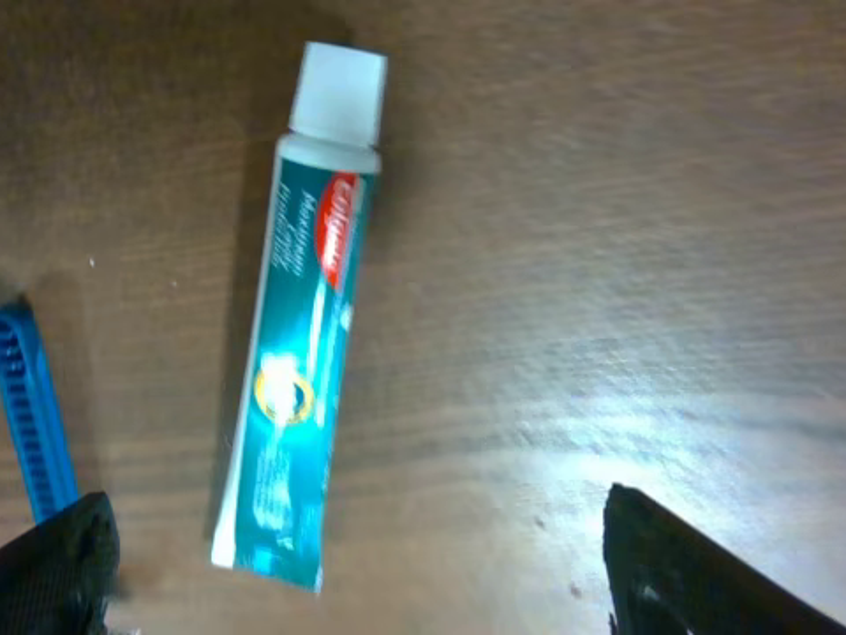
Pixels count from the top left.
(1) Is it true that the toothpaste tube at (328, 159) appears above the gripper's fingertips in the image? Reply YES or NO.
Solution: YES.
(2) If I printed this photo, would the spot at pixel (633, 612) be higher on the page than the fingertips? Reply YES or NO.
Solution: NO.
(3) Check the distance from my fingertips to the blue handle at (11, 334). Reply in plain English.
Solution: 0.104 meters in a straight line.
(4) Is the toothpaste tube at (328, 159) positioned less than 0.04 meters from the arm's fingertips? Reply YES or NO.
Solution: NO
